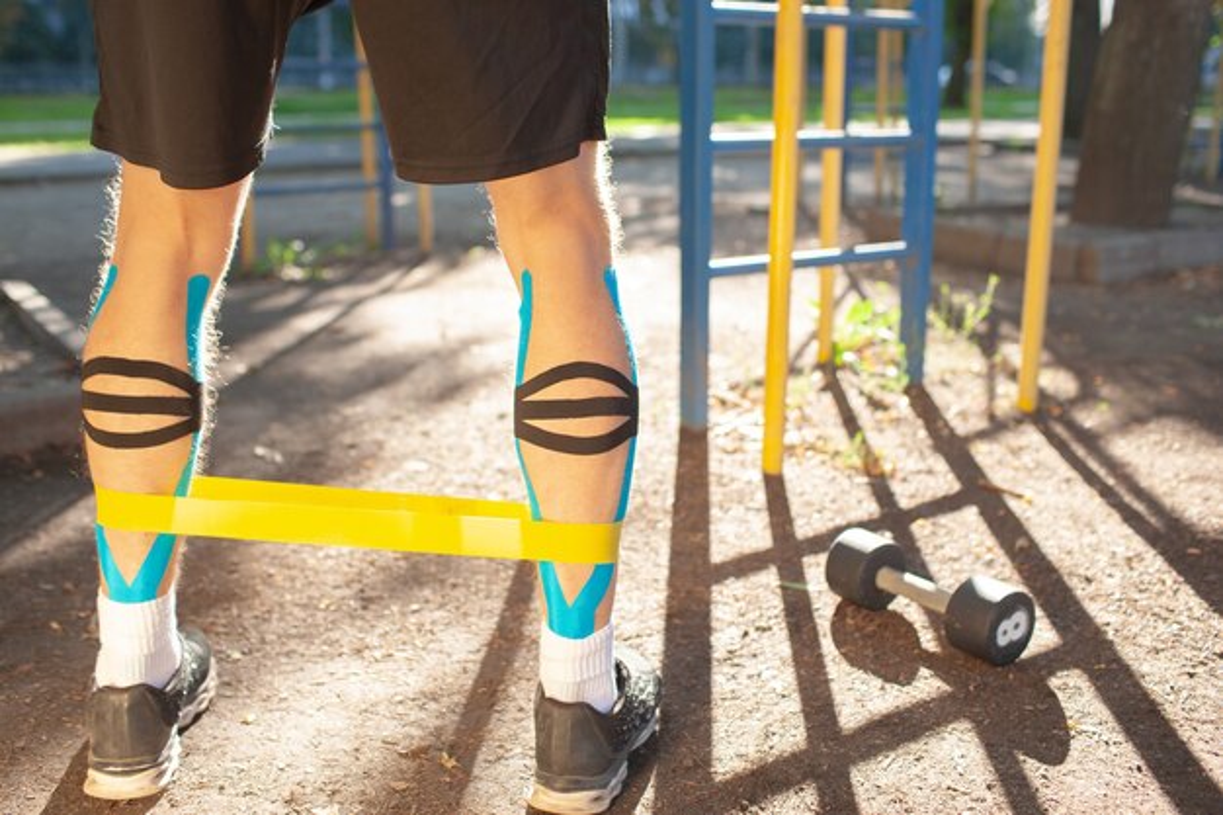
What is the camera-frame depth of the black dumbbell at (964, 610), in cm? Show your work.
Edge pixels: (828, 549), (1031, 638)
Physical size across the line of sight ≈ 33.4 cm
Apparent size = sqrt((1031 - 828)^2 + (638 - 549)^2) = 222 px
Focal length ≈ 1260 px
Distance = focal length * physical size / apparent size = 1260 * 33.4 / 222 = 189.6 cm
